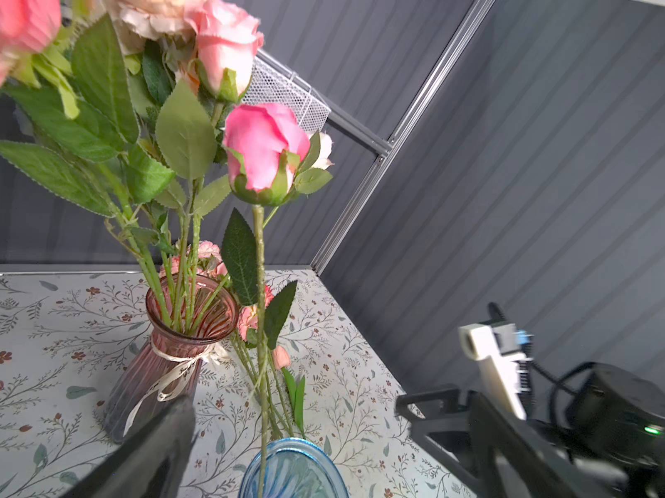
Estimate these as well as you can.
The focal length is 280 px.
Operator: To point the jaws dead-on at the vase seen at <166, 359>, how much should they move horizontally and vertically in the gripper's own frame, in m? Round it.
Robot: Left: 0.18 m, down: 0.15 m
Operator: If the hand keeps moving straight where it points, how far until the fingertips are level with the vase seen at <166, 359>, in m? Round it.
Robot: 0.17 m
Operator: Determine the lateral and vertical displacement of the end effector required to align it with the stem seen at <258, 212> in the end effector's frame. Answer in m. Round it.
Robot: Left: 0.05 m, up: 0.03 m
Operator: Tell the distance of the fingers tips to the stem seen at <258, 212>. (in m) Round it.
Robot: 0.12 m
